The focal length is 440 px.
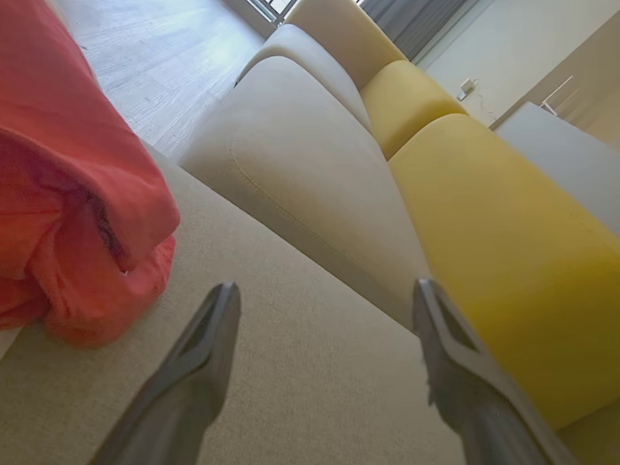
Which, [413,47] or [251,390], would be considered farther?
[413,47]

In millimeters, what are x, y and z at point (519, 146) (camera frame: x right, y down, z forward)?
(796, -326, 1632)

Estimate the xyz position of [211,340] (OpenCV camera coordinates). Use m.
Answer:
(-0.020, 0.022, 0.089)

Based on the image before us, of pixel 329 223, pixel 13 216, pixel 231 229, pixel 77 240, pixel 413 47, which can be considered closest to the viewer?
pixel 13 216

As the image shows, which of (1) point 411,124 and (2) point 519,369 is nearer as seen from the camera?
(2) point 519,369

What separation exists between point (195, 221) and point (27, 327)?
18.2 cm

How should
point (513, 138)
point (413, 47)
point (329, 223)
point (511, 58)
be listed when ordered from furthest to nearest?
point (413, 47) > point (511, 58) > point (513, 138) > point (329, 223)

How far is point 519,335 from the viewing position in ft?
2.558

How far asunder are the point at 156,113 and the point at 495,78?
1.614 m

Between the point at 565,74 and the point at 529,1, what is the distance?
34.47 inches

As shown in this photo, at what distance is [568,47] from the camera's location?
1.781 m

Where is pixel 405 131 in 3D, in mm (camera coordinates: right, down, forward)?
(378, -400, 1716)

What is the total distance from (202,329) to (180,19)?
2334 millimetres

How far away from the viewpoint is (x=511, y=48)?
215.8 cm

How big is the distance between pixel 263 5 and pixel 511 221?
9.831 feet

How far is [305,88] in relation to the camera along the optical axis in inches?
50.69

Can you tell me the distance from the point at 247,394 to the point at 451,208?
950 millimetres

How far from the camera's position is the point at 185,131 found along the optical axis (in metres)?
1.373

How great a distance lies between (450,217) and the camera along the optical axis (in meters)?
1.106

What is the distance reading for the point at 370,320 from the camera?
50.1 cm

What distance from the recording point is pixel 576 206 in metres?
0.912

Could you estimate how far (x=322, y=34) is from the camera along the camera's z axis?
2.527 m

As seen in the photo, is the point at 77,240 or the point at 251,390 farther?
the point at 251,390
